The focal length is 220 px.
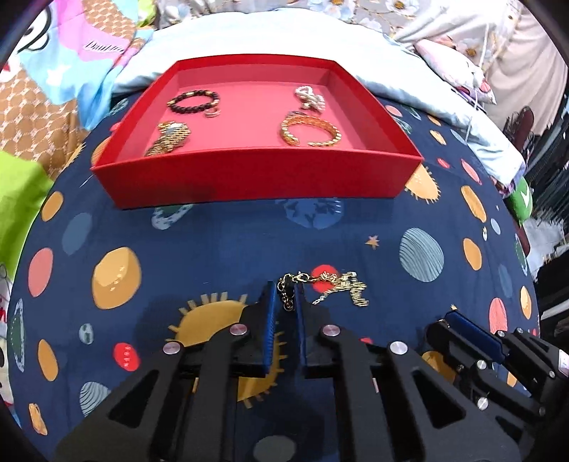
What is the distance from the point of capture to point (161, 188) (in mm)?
131

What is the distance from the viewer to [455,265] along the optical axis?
15.2cm

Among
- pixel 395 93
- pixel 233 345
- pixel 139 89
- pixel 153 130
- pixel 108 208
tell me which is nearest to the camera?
pixel 233 345

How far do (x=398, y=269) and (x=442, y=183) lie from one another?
0.489 feet

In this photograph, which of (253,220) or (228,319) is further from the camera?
(253,220)

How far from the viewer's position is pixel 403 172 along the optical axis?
0.480 ft

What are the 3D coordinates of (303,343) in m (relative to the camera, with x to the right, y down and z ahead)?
(0.007, 0.041, 0.073)

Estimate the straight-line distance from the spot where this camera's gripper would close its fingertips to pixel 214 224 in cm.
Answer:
6.3

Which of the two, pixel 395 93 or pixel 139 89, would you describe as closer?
pixel 139 89

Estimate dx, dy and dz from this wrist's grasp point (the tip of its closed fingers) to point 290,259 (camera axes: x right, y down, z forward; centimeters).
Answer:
(0.4, -1.6, 0.8)

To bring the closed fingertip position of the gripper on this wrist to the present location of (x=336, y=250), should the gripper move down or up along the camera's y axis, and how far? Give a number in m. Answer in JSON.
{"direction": "up", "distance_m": 0.022}

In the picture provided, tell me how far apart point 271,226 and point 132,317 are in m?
0.113

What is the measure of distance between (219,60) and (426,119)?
0.375 m

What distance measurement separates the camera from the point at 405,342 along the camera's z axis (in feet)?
0.387

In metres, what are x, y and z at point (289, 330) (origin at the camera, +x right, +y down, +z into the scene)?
(0.003, 0.057, 0.117)

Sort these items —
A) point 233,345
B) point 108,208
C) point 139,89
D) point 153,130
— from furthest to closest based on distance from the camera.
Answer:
1. point 139,89
2. point 153,130
3. point 108,208
4. point 233,345

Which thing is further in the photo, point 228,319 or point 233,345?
point 228,319

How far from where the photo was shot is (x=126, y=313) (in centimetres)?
10.4

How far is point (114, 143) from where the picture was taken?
121 mm

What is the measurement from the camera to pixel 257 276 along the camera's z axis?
13.0cm

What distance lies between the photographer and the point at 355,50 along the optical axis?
41.1 centimetres

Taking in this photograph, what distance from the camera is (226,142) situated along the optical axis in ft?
0.624

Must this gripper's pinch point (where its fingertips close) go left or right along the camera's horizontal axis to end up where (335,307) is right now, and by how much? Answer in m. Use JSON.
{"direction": "right", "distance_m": 0.032}

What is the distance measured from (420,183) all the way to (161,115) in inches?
12.01

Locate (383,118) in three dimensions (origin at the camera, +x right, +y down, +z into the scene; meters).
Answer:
(0.095, -0.108, 0.175)

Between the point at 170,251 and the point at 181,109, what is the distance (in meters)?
0.184

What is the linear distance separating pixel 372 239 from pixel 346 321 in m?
0.064
